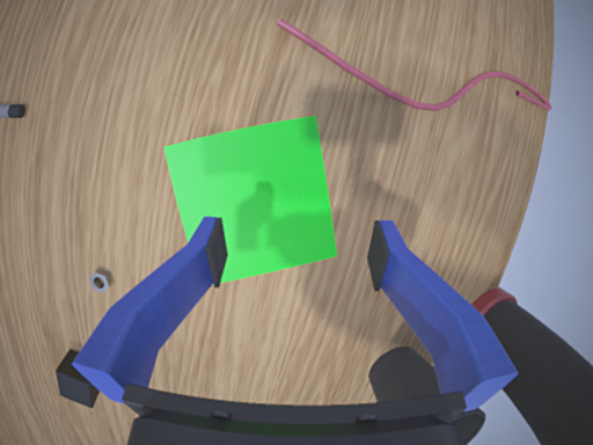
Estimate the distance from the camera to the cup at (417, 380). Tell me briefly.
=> Maybe 22.2 centimetres.
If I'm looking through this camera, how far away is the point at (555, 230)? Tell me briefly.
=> 113.8 centimetres or so.
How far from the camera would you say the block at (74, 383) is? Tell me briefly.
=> Around 18.7 centimetres.
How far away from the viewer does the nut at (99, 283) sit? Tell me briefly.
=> 20.4 centimetres.
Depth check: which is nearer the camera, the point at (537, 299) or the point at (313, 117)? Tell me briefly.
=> Should be the point at (313, 117).
